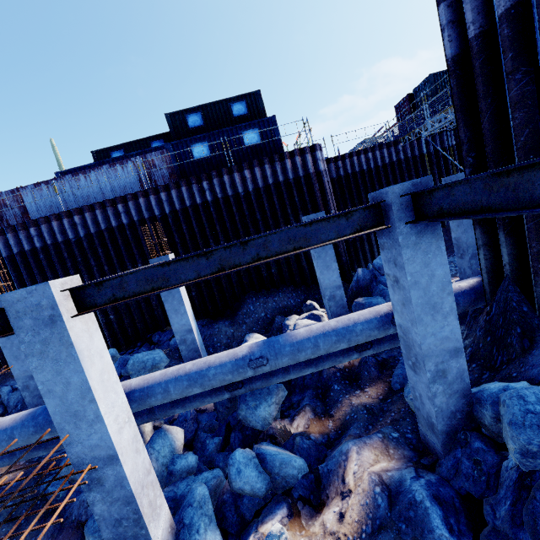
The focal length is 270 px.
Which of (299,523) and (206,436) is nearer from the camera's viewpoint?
(299,523)

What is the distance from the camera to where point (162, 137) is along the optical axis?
19.0 metres

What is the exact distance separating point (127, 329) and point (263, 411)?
9.37 metres

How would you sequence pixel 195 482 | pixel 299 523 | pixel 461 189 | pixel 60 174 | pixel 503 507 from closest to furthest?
pixel 461 189, pixel 503 507, pixel 299 523, pixel 195 482, pixel 60 174

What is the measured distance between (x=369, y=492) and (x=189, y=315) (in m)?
6.45

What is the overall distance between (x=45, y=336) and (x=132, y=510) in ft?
8.80

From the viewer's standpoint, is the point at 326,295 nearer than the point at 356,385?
No

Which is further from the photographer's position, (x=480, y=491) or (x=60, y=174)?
(x=60, y=174)

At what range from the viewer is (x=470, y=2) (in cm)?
423

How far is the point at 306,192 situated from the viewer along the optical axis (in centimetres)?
1295

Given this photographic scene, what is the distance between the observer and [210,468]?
636cm

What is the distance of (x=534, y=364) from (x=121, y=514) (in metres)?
6.43

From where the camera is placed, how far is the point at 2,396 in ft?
34.9

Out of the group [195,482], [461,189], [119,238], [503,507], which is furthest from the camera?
[119,238]

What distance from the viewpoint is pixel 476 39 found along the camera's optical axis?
4.31 metres

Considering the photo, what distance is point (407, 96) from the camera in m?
24.9

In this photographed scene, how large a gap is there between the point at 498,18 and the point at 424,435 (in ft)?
21.2

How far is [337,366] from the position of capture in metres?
7.79

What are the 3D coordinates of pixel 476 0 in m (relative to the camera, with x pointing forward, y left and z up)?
(4.19, -3.20, 4.18)

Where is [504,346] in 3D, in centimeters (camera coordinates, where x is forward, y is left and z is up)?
(481, -417, -136)

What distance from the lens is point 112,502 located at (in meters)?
3.71

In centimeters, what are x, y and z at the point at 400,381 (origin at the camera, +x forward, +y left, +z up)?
(635, -306, -263)

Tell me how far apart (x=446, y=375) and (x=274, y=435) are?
416cm
